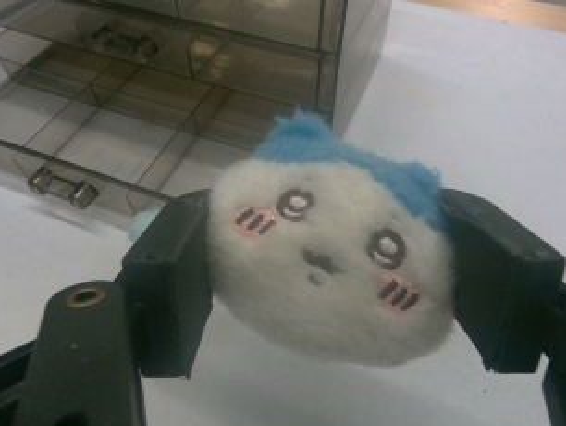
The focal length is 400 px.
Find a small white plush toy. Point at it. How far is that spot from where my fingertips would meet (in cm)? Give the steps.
Where the fingertips would meet: at (326, 253), depth ~ 11.2 cm
Small white plush toy: at (332, 273), depth ~ 7.0 cm
Ahead = object depth - fingertip depth = 7.0 - 11.2 = -4.2 cm
Right of the fingertips ~ -0.3 cm
Down from the fingertips ~ 0.0 cm
Straight-line distance = sqrt(ahead**2 + right**2 + down**2) = sqrt((-4.2)**2 + (-0.3)**2 + 0.0**2) = 4.2 cm
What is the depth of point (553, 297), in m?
0.069
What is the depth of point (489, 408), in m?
0.157
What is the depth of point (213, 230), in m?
0.077
